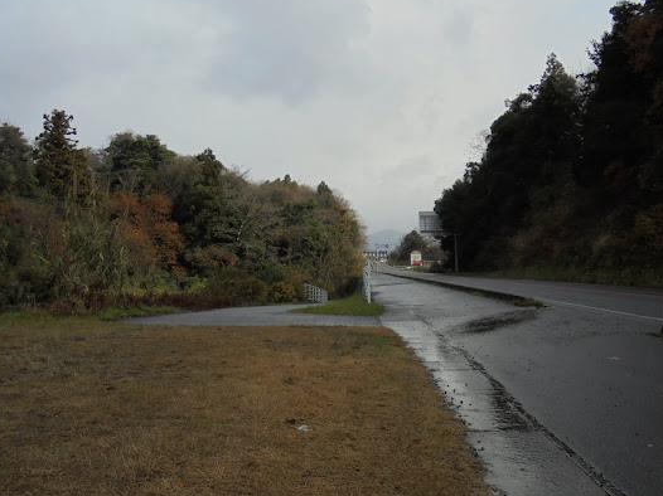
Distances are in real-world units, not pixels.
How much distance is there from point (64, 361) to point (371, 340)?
553cm

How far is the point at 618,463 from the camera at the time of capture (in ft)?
13.4

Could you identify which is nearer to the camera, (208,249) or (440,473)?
(440,473)

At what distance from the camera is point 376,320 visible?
1579cm

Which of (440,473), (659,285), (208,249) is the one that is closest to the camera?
(440,473)

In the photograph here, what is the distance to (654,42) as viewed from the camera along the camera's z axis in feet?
82.8

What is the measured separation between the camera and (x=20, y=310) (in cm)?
1625

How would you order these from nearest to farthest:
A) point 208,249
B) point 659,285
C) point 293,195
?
1. point 659,285
2. point 208,249
3. point 293,195

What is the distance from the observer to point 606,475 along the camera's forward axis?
3.90 meters

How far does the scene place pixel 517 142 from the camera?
5237 centimetres

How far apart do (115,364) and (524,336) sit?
313 inches

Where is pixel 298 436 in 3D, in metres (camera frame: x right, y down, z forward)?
(-0.28, 1.59, 4.44)

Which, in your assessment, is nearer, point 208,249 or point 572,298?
point 572,298

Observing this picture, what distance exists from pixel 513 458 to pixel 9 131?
1942 inches

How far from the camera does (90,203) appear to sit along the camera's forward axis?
1784 centimetres

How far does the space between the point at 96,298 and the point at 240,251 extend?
84.3ft

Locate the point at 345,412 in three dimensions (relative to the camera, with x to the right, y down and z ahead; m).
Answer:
(0.15, 1.64, 5.25)

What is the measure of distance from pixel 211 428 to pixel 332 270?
4842 cm

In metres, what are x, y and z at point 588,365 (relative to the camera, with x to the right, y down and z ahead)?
(3.88, 1.78, 7.78)

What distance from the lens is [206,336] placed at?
11127 mm

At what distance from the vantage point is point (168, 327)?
1326 cm

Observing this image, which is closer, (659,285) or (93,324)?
(93,324)

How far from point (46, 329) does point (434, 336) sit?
906 centimetres
